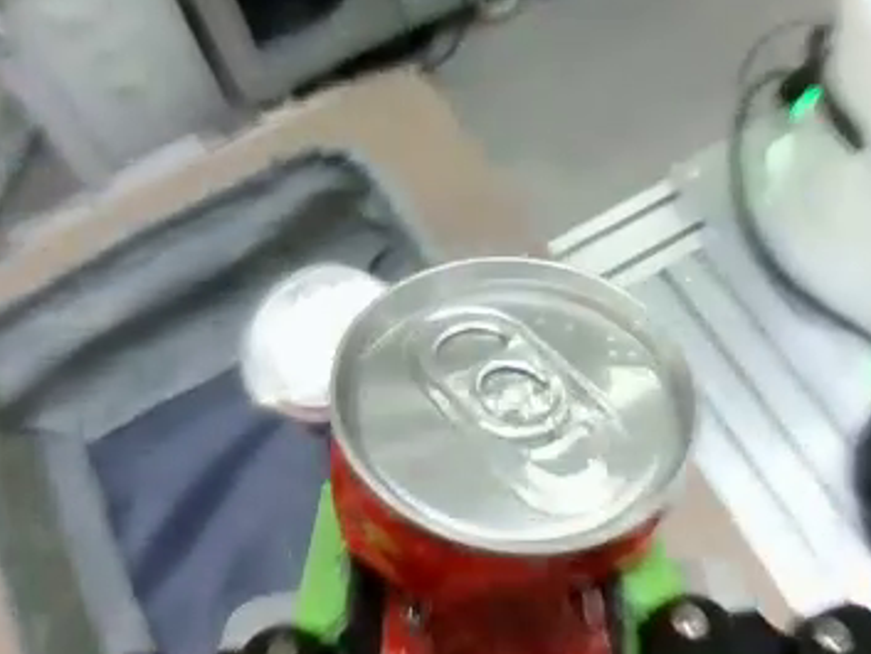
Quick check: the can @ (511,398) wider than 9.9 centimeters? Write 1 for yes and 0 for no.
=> 0
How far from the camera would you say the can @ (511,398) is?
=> 11.8 centimeters
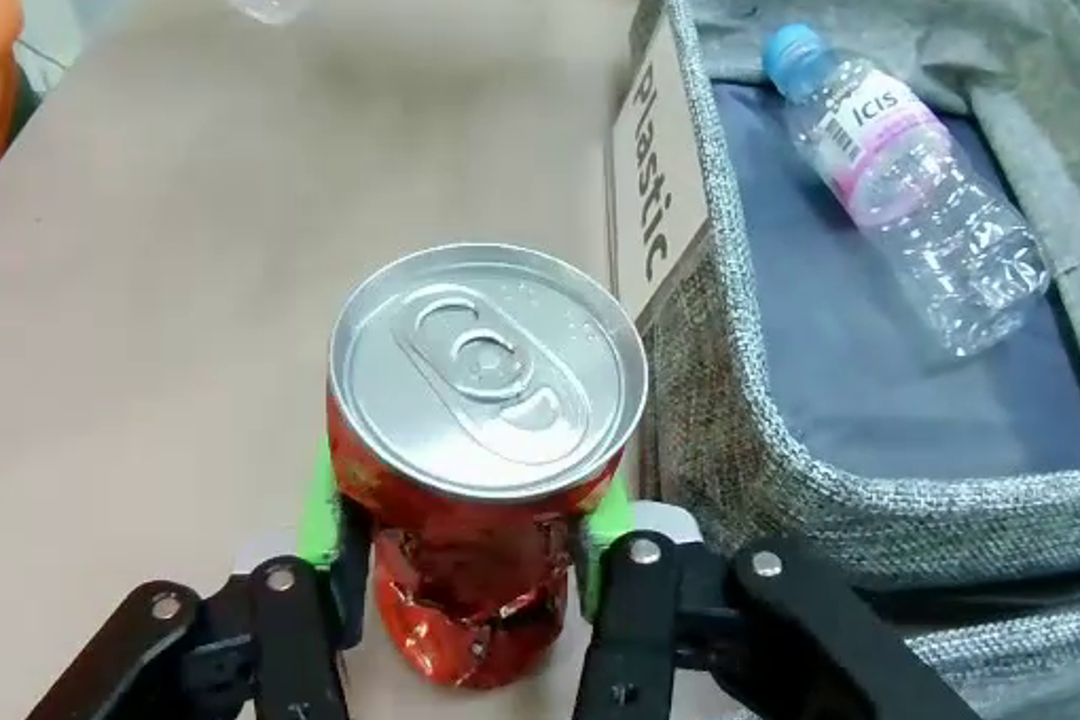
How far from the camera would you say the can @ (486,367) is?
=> 11.8 centimeters
